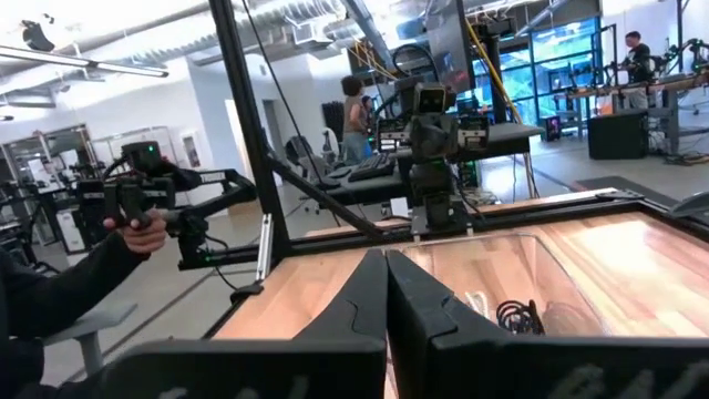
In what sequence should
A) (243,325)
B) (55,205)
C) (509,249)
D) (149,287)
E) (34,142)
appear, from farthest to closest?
(34,142) → (55,205) → (149,287) → (509,249) → (243,325)

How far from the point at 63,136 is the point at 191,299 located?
3.100 meters

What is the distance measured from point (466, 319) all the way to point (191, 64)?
206.95 inches

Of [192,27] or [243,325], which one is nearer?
[243,325]

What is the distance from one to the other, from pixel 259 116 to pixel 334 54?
14.890 ft

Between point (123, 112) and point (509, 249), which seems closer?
point (509, 249)

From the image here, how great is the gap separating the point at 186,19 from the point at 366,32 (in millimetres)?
2089

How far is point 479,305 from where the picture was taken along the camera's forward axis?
1.555 feet

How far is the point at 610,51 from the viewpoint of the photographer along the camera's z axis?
4573 mm

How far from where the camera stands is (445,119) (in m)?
0.557

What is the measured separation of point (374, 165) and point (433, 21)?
53.0cm

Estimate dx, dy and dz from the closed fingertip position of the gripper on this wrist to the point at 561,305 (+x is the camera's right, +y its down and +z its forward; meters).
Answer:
(0.244, 0.107, 0.326)

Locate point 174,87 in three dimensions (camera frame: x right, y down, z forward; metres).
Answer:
(-2.240, -1.451, 4.503)

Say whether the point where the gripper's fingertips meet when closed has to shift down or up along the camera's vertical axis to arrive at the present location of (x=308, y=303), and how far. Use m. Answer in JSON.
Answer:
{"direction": "down", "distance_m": 0.144}

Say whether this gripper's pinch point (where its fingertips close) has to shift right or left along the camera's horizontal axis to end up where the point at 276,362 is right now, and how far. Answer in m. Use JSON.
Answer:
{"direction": "left", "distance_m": 0.018}

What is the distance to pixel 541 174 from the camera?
425.0 centimetres

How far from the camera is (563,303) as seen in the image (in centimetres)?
43.9

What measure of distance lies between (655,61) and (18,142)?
7591 mm

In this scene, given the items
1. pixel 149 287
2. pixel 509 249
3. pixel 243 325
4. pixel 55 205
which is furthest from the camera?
pixel 55 205

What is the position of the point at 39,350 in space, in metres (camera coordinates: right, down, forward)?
(-0.680, 0.322, 0.775)

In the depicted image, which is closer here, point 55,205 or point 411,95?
point 411,95

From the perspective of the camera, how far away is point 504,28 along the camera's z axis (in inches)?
47.37

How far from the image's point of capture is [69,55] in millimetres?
3847

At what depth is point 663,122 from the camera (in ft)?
13.111

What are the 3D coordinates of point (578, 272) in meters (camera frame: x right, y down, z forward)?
(0.320, 0.098, 0.504)

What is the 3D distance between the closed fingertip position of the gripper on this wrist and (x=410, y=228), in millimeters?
679

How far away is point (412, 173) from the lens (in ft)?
2.407
